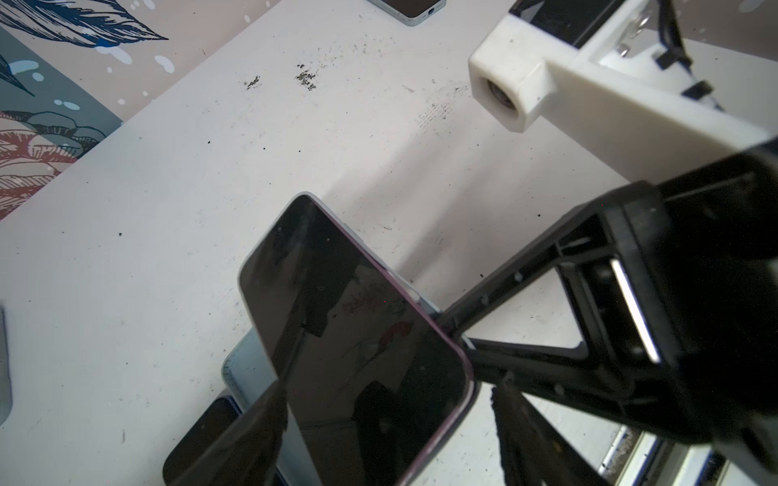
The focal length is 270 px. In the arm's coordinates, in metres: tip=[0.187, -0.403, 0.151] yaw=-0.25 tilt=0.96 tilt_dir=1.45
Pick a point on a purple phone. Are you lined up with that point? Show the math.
Purple phone: pixel (374, 371)
Where the gripper would land if lowered vertically: (394, 394)
Gap right in the image: about -0.008 m
Gap up in the image: about 0.008 m
Image right, in the arm's axes = (cos(yaw), sin(yaw)) = (cos(-0.25), sin(-0.25)) = (0.969, -0.247)
Image up, in the arm's axes = (-sin(yaw), cos(yaw)) = (0.247, 0.969)
Move = gap right * image right + gap up * image up = -0.008 * (0.969, -0.247) + 0.008 * (0.247, 0.969) = (-0.006, 0.010) m
Goal = tip + move = (0.187, -0.403) + (-0.006, 0.010) = (0.181, -0.393) m
Length of the move = sqrt((-0.006)^2 + 0.010^2) = 0.012 m
Lined up (within 0.02 m)? 0.012 < 0.02, so yes
